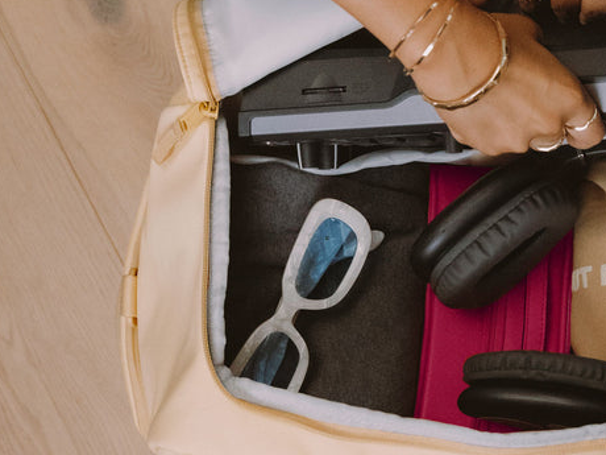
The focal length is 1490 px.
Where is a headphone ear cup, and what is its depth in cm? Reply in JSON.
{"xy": [546, 389], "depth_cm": 79.9}
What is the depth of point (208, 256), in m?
0.821
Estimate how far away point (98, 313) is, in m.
1.025
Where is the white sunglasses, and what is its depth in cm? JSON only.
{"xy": [307, 290], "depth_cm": 88.1}
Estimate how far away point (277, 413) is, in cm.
79.1
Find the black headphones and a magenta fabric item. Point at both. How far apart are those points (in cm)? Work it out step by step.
Black headphones: at (522, 240), depth ≈ 82.4 cm
Magenta fabric item: at (488, 323), depth ≈ 87.7 cm
Difference in the image plane ≈ 5.2 cm
Depth difference = 87.7 − 82.4 = 5.3 cm
Straight-line distance = √(difference in the image plane² + depth difference²) = √(5.2² + 5.3²) = 7.4 cm
